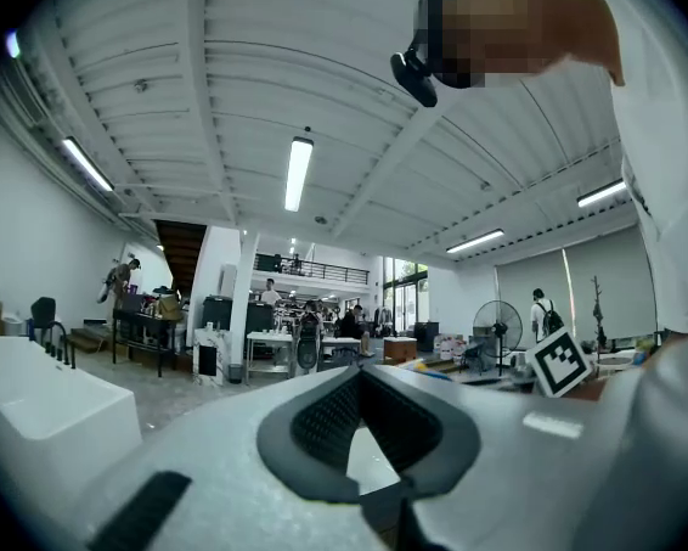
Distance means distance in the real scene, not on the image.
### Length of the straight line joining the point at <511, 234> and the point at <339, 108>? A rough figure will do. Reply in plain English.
In the real scene, the point at <511, 234> and the point at <339, 108> are separated by 4.0 m, point to point.

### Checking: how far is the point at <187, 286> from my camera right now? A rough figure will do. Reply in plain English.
The z-distance from the camera to the point at <187, 286> is 3.8 m.

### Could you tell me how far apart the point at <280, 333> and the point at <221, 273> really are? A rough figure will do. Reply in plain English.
The estimated distance from the point at <221, 273> to the point at <280, 333> is 2.2 m.

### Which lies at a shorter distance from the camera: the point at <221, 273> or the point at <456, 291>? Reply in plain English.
Between the point at <221, 273> and the point at <456, 291>, the one that comes first in depth is the point at <221, 273>.

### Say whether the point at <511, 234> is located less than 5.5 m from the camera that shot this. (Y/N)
Y.

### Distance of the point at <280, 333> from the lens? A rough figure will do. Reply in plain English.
The camera is separated from the point at <280, 333> by 3.0 m.

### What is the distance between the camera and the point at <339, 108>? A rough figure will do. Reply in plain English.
Seen from the camera, the point at <339, 108> lies at a depth of 1.3 m.

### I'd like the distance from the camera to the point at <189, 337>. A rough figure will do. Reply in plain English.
The distance from the camera to the point at <189, 337> comes out to 2.6 m.

